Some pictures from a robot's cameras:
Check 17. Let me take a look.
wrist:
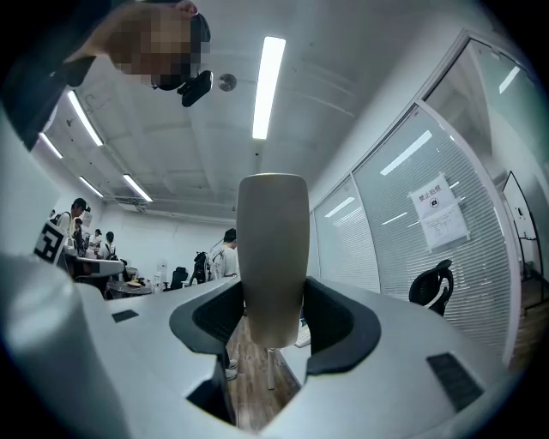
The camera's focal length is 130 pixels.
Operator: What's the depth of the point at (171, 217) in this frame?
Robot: 3.87 m
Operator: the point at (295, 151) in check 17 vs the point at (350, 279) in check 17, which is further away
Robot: The point at (295, 151) in check 17
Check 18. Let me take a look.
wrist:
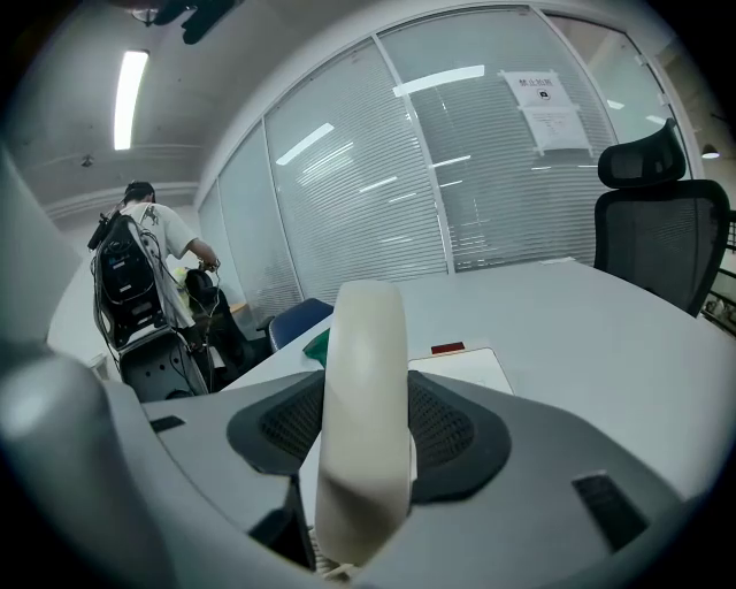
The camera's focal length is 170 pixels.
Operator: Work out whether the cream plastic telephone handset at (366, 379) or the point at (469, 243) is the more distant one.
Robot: The point at (469, 243)
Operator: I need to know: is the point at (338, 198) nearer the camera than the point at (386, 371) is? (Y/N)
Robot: N
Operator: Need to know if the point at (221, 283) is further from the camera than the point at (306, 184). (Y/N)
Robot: Y
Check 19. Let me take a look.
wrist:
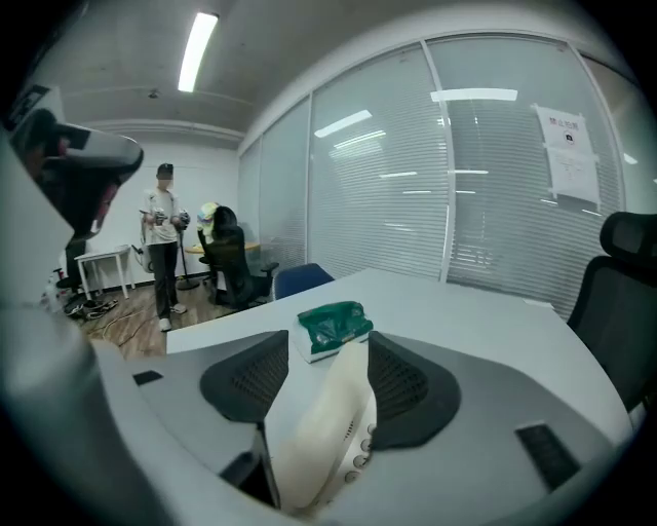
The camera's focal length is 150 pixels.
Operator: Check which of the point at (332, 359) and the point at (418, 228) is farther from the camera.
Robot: The point at (418, 228)
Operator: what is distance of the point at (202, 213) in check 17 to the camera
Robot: 4.03 m
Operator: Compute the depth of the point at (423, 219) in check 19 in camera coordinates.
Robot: 0.73 m
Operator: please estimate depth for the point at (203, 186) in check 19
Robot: 2.24 m
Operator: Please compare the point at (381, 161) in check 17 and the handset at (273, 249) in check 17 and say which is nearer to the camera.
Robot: The handset at (273, 249) in check 17
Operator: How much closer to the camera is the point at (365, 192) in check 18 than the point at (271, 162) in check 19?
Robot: 0.80 m
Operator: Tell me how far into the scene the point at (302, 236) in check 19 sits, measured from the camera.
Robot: 1.42 m
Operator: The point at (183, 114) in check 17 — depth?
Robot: 1.81 m
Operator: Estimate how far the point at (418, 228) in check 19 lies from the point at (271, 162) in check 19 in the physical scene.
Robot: 1.79 m
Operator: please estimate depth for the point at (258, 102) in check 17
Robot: 1.14 m
